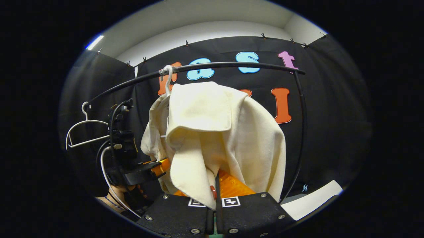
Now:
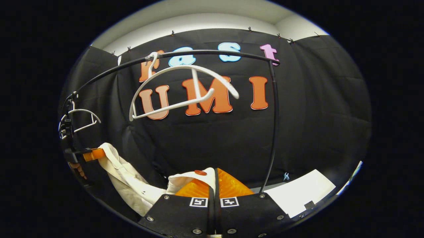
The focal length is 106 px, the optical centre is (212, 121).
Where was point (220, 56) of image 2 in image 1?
[239, 68]
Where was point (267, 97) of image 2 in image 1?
[290, 110]
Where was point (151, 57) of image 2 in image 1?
[166, 71]
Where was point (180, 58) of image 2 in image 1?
[198, 71]
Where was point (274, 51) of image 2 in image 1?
[292, 58]
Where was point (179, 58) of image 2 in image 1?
[197, 71]
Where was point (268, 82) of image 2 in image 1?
[291, 94]
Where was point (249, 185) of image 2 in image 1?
hidden
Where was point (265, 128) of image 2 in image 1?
[289, 142]
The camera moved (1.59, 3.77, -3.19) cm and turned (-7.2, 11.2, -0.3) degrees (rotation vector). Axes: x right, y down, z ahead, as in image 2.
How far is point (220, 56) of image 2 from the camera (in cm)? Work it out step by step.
Match in image 1: (239, 68)
Lens distortion: too large to triangulate
Depth ≈ 70.2 cm
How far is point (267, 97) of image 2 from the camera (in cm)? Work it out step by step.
Match in image 1: (290, 110)
Lens distortion: too large to triangulate
Depth ≈ 78.7 cm
